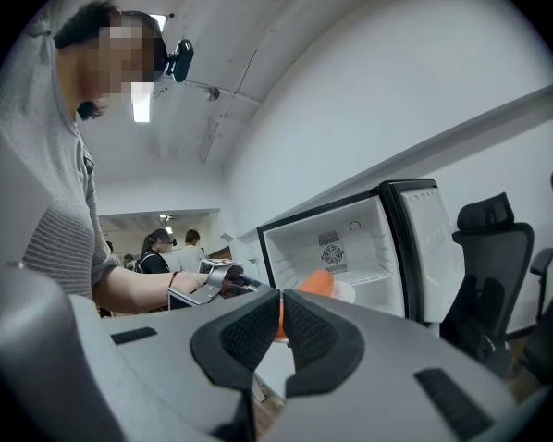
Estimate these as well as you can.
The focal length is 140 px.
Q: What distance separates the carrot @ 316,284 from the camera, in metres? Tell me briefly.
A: The carrot @ 316,284 sits about 0.20m away.
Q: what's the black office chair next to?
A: It's next to the small open fridge.
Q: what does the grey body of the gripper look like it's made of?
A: Probably plastic
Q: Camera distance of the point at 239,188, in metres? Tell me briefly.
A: It's 2.29m away.
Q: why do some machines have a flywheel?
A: It stores rotational energy and smooths out changes in speed.
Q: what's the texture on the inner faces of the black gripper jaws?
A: A fine bumpy grid
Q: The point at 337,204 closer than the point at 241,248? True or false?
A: True
